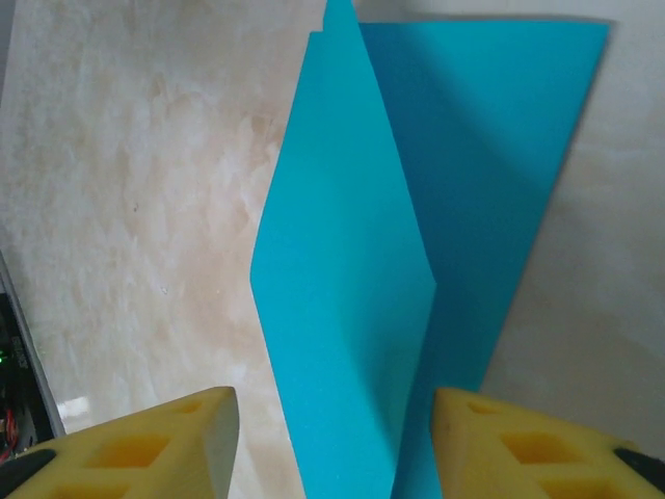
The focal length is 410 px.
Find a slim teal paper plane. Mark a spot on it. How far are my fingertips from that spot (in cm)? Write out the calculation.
Where the fingertips would meet: pixel (335, 408), depth ≈ 9.3 cm
Slim teal paper plane: pixel (428, 135), depth ≈ 11.3 cm
Forward = object depth − fingertip depth = 11.3 − 9.3 = 2.0 cm
Right of the fingertips ≈ 2.6 cm
Down from the fingertips ≈ -6.8 cm
Straight-line distance = √(forward² + right² + down²) = √(2.0² + 2.6² + (-6.8)²) = 7.5 cm
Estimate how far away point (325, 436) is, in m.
0.135
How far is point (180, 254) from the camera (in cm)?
20.2
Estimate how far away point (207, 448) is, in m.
0.073
